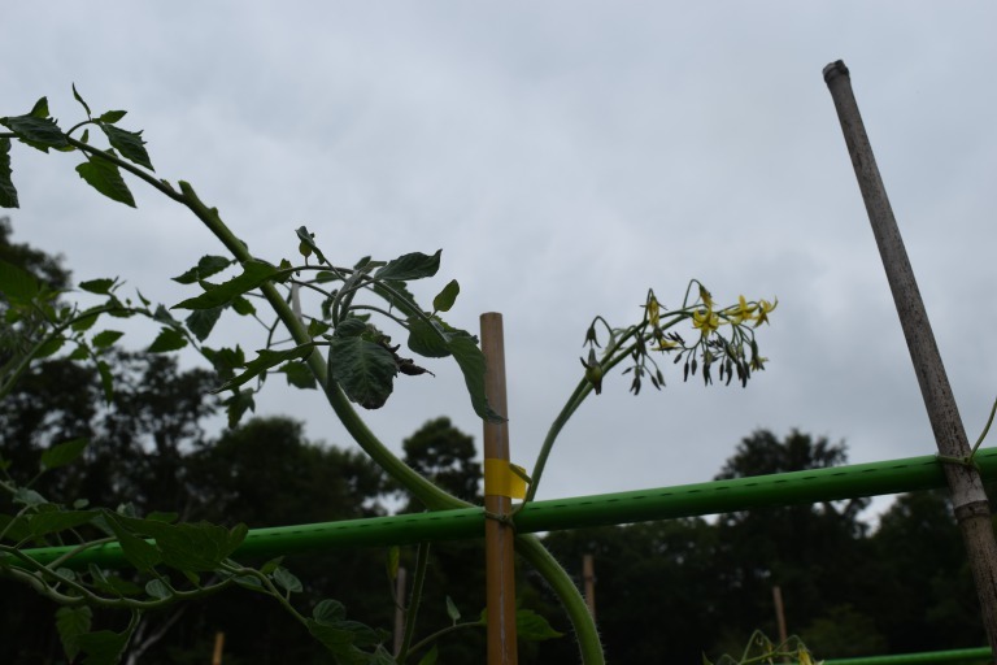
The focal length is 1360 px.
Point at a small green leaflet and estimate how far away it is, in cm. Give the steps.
Pixel: (234, 286)
Edge pixels: (170, 308), (292, 270)
Size in pixels = √((292 - 170)² + (308 - 270)²) = 128 px
Real size ≈ 7.4 cm
Distance from the camera = focal length × real size / size in pixels = 1360 × 7.4 / 128 = 78.6 cm
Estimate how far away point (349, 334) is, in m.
0.781
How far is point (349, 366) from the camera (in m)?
0.774
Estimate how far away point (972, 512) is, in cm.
77.8
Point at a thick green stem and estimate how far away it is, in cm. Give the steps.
Pixel: (322, 370)
Edge pixels: (179, 183), (431, 508)
Size in pixels = √((431 - 179)² + (508 - 183)²) = 411 px
Real size ≈ 25.1 cm
Distance from the camera = focal length × real size / size in pixels = 1360 × 25.1 / 411 = 83.1 cm
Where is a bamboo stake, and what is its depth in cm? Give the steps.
Pixel: (779, 613)
Edge pixels: (776, 585), (784, 643)
Size in pixels = √((784 - 776)² + (643 - 585)²) = 59 px
Real size ≈ 12.1 cm
Distance from the camera = focal length × real size / size in pixels = 1360 × 12.1 / 59 = 278.9 cm
